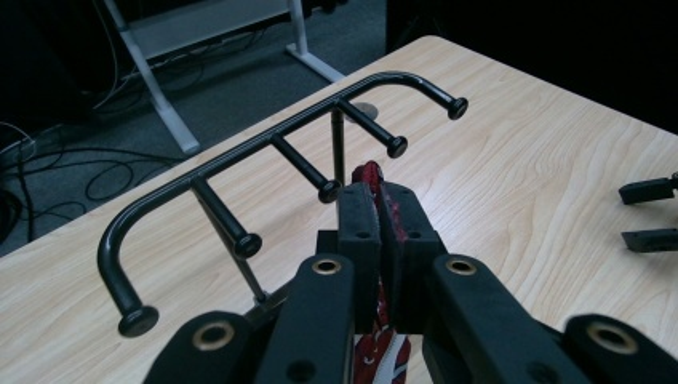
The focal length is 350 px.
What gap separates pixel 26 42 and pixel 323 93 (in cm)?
119.5

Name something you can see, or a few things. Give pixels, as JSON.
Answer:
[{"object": "red cloth", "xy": [368, 173]}]

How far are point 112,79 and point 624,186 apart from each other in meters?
1.96

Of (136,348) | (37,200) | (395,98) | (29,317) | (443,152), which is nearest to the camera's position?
(136,348)

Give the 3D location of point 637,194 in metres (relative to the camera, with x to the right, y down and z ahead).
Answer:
(0.306, 0.002, 0.353)

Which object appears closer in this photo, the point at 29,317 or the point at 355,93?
the point at 355,93

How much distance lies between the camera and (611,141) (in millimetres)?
429

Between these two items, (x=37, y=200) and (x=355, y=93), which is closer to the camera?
(x=355, y=93)

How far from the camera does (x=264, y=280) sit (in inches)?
13.17

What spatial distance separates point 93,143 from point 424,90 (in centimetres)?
169.2

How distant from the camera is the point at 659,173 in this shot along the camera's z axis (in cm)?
39.2

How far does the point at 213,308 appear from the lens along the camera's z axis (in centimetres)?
31.9

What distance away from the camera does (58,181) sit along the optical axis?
4.394 ft

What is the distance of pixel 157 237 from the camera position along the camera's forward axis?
373 millimetres

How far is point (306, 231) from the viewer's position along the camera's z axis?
36.8cm

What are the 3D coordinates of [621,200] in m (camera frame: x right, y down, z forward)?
(0.304, 0.009, 0.372)

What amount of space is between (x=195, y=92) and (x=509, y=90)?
1.55 metres

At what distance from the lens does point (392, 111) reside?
0.49m
